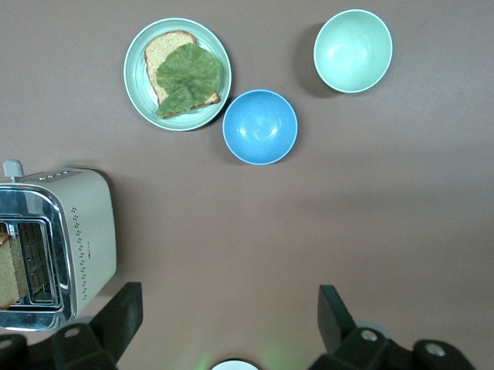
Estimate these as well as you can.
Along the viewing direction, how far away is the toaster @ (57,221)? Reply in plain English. Roughly 452 millimetres.
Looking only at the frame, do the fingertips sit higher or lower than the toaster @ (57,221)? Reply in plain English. In the frame, the fingertips appear lower than the toaster @ (57,221).
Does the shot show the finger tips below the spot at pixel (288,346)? No.
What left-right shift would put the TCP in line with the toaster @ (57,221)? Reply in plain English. It comes to 283 millimetres to the left.
